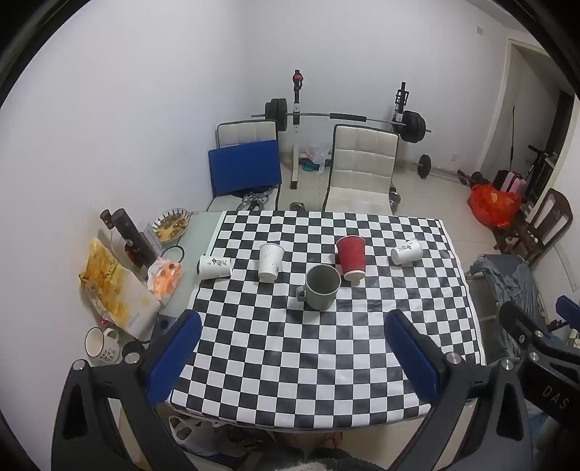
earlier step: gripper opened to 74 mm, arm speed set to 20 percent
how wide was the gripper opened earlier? 74 mm
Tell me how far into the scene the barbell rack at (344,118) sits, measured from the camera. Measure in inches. around 69 inches
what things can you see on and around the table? paper cups, a metal mug, chairs, a barbell, robot arms
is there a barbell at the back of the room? yes, there's a barbell behind the chairs.
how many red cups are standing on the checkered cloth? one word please one
